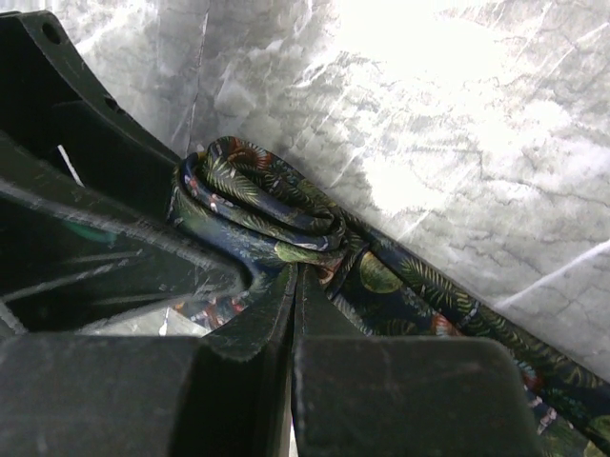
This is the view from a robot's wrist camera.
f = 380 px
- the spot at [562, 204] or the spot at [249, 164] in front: The spot at [562, 204].
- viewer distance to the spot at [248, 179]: 13.0 cm.
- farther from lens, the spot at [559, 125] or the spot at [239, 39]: The spot at [239, 39].
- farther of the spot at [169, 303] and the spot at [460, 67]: The spot at [169, 303].
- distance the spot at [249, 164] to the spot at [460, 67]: 7.7 cm.
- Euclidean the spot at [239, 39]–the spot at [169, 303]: 11.4 cm.
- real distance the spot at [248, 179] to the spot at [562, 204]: 10.0 cm.
